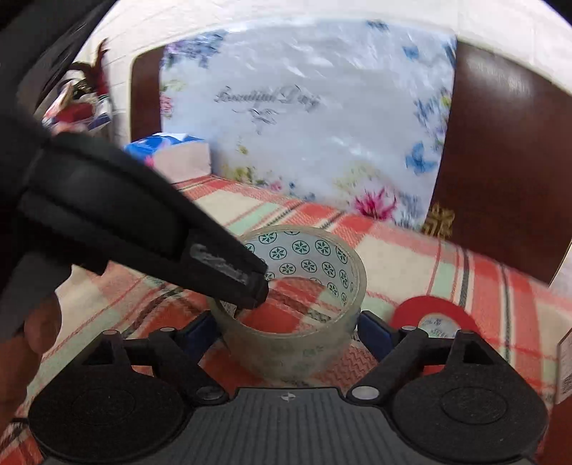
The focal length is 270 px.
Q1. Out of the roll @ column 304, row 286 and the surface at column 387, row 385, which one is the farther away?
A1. The roll @ column 304, row 286 is deeper.

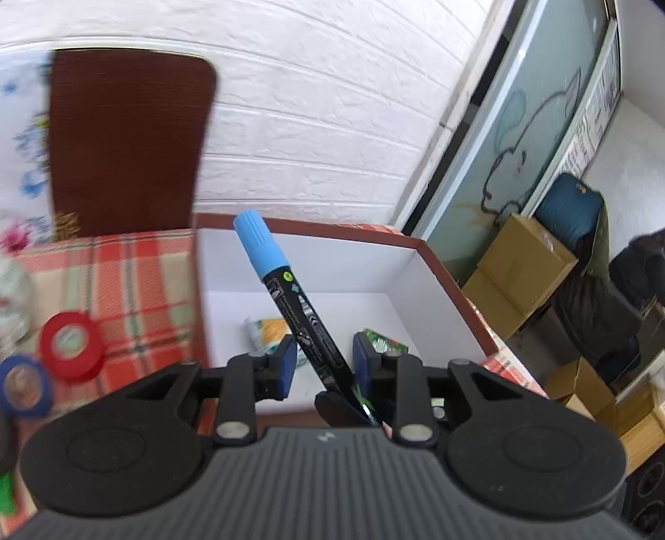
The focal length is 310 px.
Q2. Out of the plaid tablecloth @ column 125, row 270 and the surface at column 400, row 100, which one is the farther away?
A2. The surface at column 400, row 100 is deeper.

